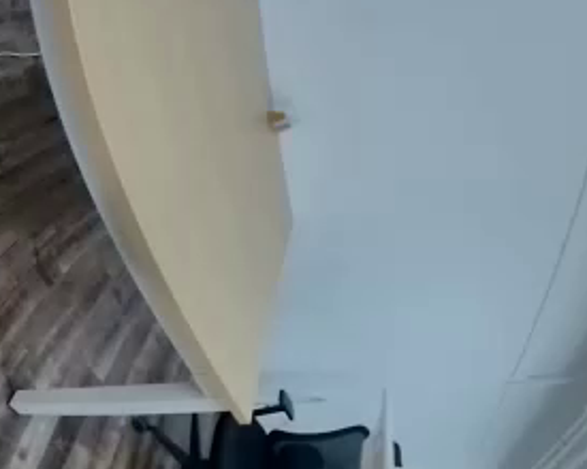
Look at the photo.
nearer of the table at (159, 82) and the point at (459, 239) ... table at (159, 82)
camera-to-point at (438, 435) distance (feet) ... 7.7
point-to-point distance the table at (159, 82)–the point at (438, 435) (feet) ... 10.3
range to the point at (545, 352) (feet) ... 5.8
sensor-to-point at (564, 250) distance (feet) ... 4.7
